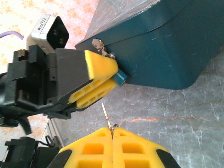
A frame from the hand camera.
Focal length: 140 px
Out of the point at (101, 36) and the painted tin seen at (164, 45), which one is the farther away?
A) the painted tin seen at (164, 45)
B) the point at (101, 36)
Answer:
B) the point at (101, 36)
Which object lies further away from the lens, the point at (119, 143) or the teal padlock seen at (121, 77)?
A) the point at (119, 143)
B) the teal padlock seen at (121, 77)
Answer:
B) the teal padlock seen at (121, 77)
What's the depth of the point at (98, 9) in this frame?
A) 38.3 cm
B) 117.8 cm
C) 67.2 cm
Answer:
C) 67.2 cm
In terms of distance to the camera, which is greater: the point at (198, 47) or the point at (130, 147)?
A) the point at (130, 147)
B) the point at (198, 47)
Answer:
B) the point at (198, 47)
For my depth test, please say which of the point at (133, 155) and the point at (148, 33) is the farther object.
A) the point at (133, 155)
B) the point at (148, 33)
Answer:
B) the point at (148, 33)
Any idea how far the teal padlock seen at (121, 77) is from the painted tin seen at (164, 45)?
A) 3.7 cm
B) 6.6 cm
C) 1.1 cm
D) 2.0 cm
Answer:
B) 6.6 cm
